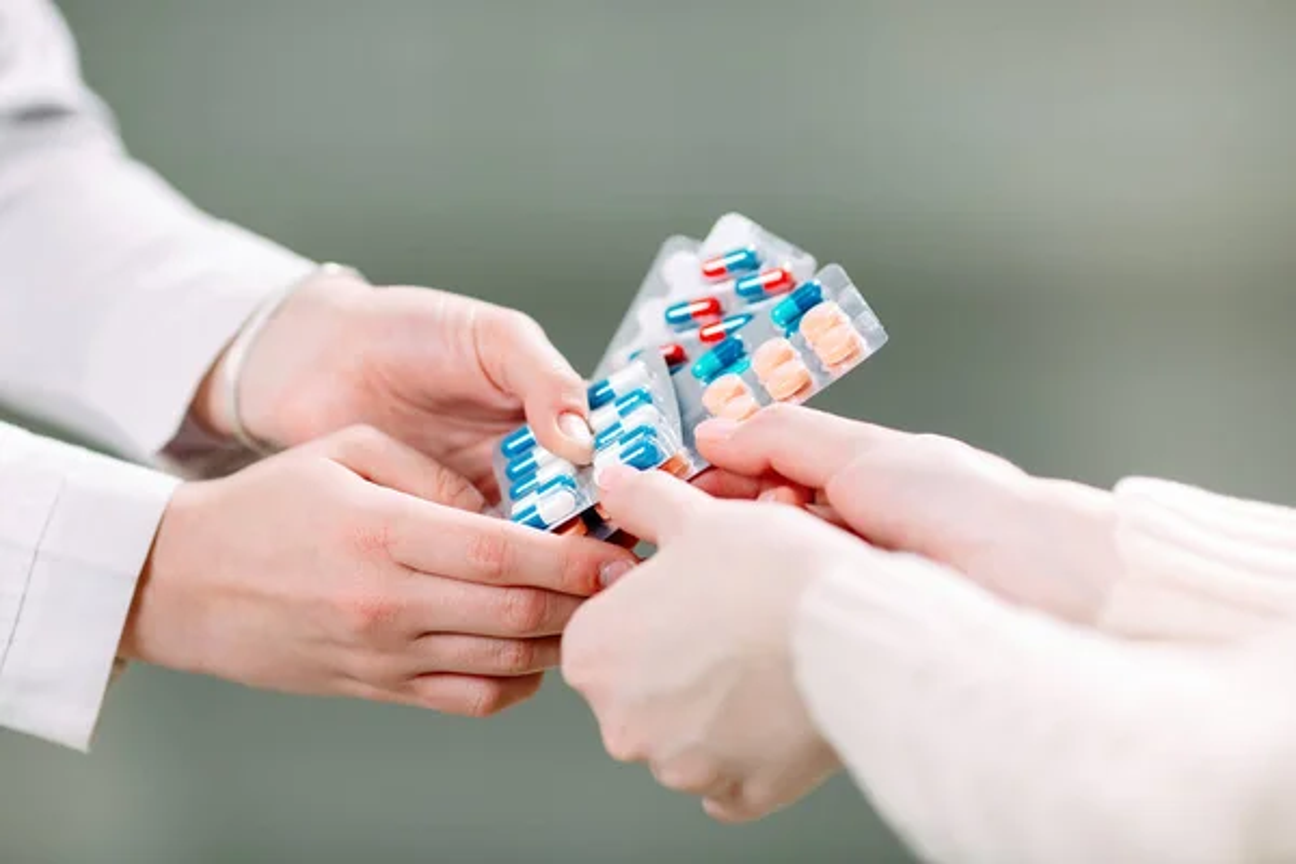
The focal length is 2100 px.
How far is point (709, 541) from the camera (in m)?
0.61
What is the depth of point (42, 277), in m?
0.86
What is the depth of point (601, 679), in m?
0.65
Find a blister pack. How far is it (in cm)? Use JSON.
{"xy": [780, 355], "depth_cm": 70.3}
